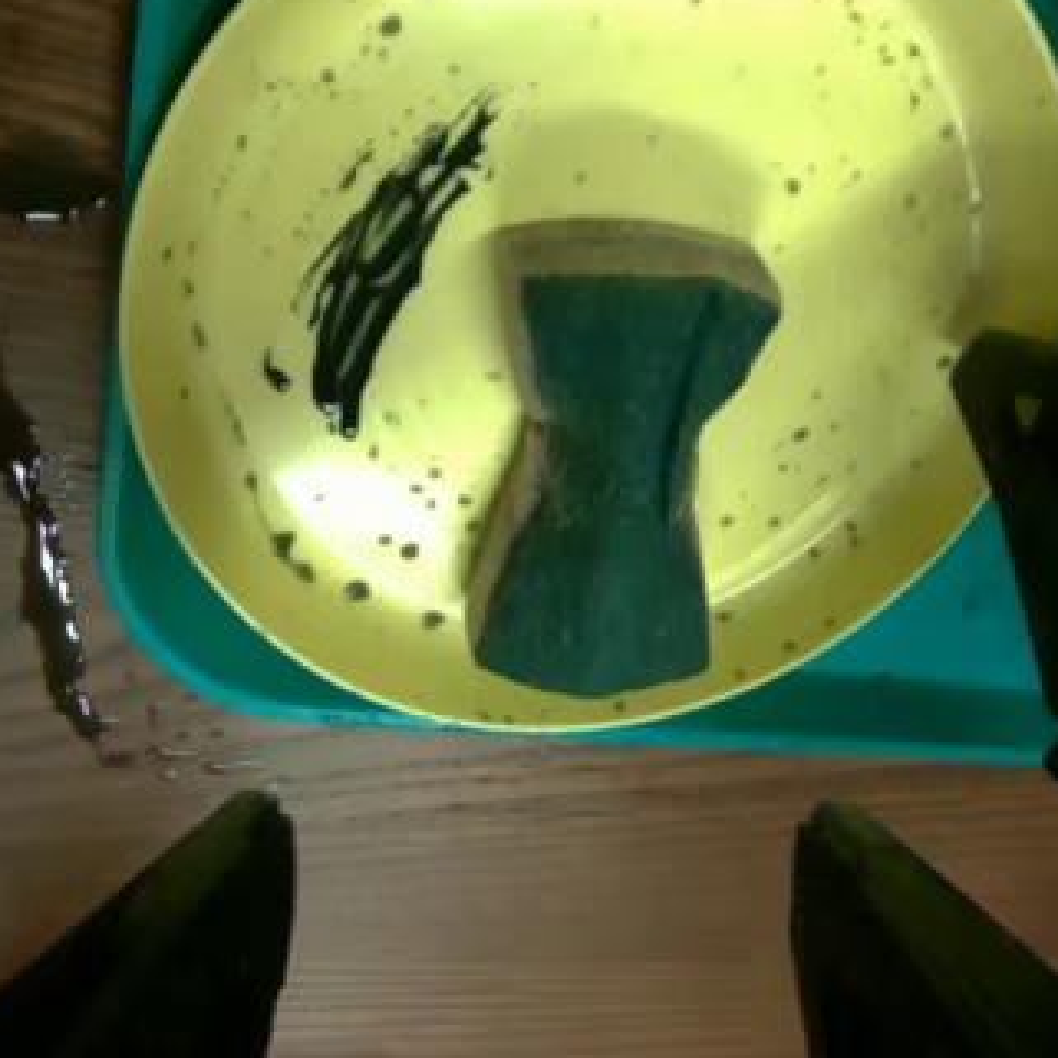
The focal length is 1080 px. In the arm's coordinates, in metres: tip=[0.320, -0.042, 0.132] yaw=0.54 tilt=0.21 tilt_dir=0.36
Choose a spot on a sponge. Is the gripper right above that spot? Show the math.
Sponge: at (641, 298)
Going straight down, the gripper lands at: (402, 317)
Gap right in the picture ≈ 0.041 m
Gap up in the picture ≈ 0.010 m
Picture right, in the arm's axes = (cos(yaw), sin(yaw)) = (cos(0.54), sin(0.54)) = (0.858, 0.514)
Picture up, in the arm's axes = (-sin(yaw), cos(yaw)) = (-0.514, 0.858)
Move = gap right · picture right + gap up · picture up = 0.041 · (0.858, 0.514) + 0.010 · (-0.514, 0.858) = (0.030, 0.030) m
Target = tip + move = (0.320, -0.042) + (0.030, 0.030) = (0.350, -0.012) m
Length of the move = √(0.030² + 0.030²) = 0.042 m
Lined up (within 0.02 m)? 0.042 ≥ 0.02, so no
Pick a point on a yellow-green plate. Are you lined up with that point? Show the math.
Yellow-green plate: at (749, 47)
Going straight down, the gripper lands at: (402, 317)
Gap right in the picture ≈ 0.066 m
Gap up in the picture ≈ 0.050 m
Picture right, in the arm's axes = (cos(yaw), sin(yaw)) = (cos(0.54), sin(0.54)) = (0.858, 0.514)
Picture up, in the arm's axes = (-sin(yaw), cos(yaw)) = (-0.514, 0.858)
Move = gap right · picture right + gap up · picture up = 0.066 · (0.858, 0.514) + 0.050 · (-0.514, 0.858) = (0.031, 0.077) m
Target = tip + move = (0.320, -0.042) + (0.031, 0.077) = (0.351, 0.035) m
Length of the move = √(0.031² + 0.077²) = 0.083 m
Lined up (within 0.02 m)? 0.083 ≥ 0.02, so no
